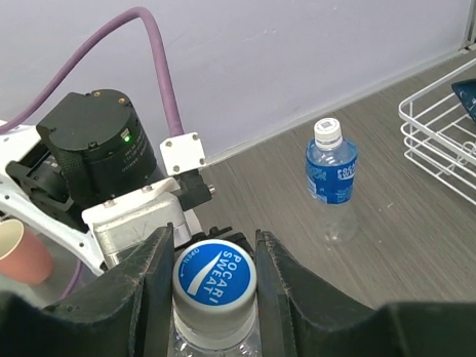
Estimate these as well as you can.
(1) Name the smaller of the two real objects: the white cap at pixel (214, 274) or the blue-labelled bottle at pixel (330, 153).
Solution: the white cap
(2) Please say whether the white cap at pixel (214, 274) appears left or right of the blue-labelled bottle in the photo.
Solution: left
(3) depth check: moving the blue-labelled bottle to the white cap at pixel (214, 274), does it go closer to the camera or farther from it?
Solution: closer
